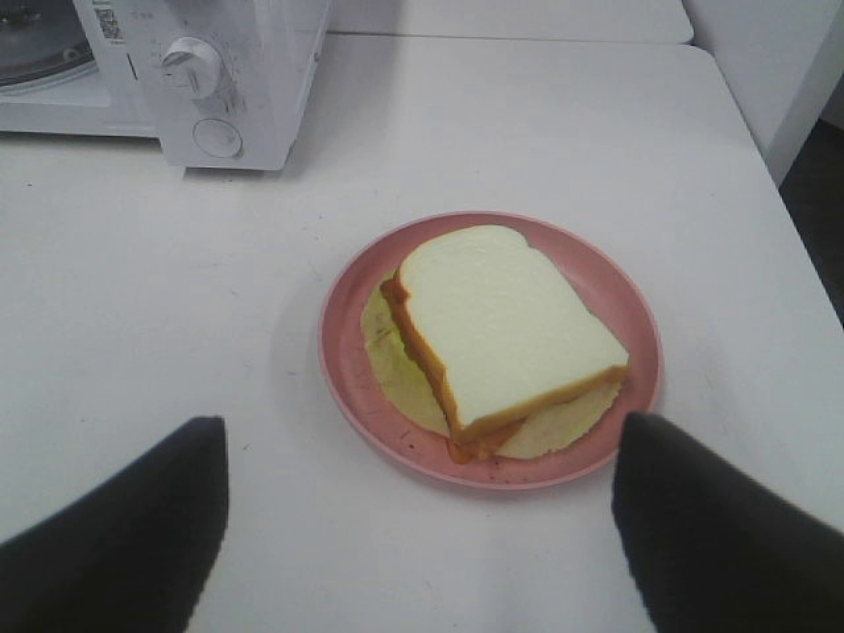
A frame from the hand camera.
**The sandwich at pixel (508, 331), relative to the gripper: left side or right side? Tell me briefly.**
Compared with the jaws, the sandwich at pixel (508, 331) is off to the right.

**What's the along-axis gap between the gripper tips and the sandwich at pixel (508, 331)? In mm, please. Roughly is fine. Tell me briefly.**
To be level with the sandwich at pixel (508, 331), the gripper must still advance 241 millimetres.

